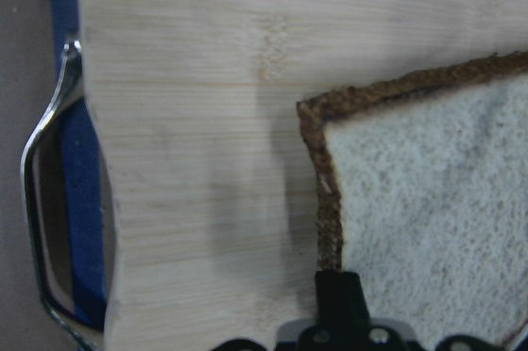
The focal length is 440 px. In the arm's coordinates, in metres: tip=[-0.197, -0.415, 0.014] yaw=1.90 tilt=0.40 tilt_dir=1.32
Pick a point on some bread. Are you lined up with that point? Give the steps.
Bread: pixel (444, 199)
Where the gripper would land: (330, 290)
Gap right in the image ~ 0.037 m
Gap up in the image ~ 0.037 m
Image right, in the arm's axes = (cos(yaw), sin(yaw)) = (cos(1.90), sin(1.90)) = (-0.323, 0.946)
Image up, in the arm's axes = (-sin(yaw), cos(yaw)) = (-0.946, -0.323)
Move = gap right * image right + gap up * image up = 0.037 * (-0.323, 0.946) + 0.037 * (-0.946, -0.323) = (-0.047, 0.023) m
Goal = tip + move = (-0.197, -0.415) + (-0.047, 0.023) = (-0.244, -0.392) m
Length of the move = sqrt((-0.047)**2 + 0.023**2) = 0.052 m
Lined up (within 0.02 m)? 0.052 >= 0.02, so no
